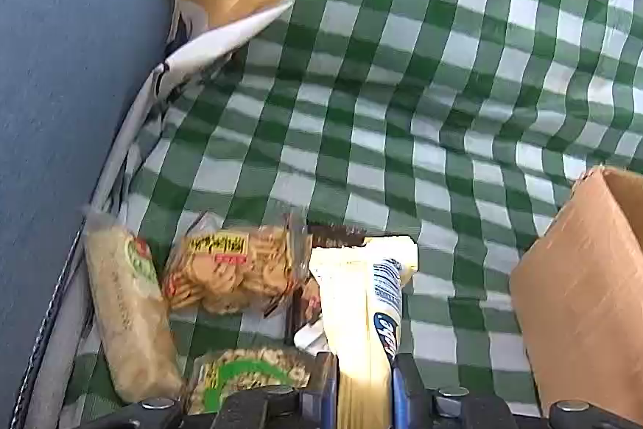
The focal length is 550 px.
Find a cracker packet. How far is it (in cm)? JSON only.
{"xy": [235, 272], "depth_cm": 31.7}
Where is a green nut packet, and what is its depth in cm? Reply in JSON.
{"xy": [250, 371], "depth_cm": 28.8}
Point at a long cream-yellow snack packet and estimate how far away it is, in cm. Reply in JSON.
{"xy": [353, 309], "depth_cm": 14.9}
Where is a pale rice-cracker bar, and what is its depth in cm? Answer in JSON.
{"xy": [127, 317], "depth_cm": 26.8}
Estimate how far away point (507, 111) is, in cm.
55.7
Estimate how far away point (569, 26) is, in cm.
53.1
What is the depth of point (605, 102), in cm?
56.7
